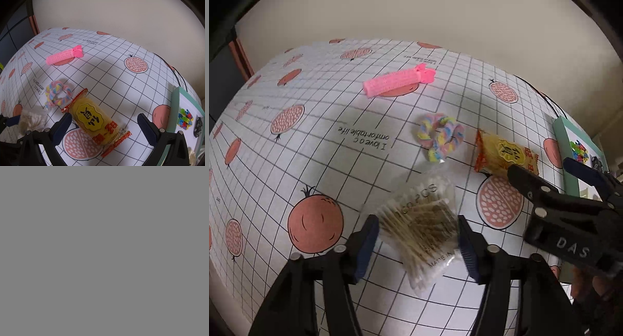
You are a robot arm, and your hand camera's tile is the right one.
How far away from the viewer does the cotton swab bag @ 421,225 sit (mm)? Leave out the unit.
109
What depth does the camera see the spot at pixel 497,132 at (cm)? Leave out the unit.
18.7
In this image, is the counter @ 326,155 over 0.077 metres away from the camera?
yes
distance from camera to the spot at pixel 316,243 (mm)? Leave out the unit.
121
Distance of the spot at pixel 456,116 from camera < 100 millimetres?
no
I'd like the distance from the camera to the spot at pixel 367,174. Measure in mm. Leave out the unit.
152
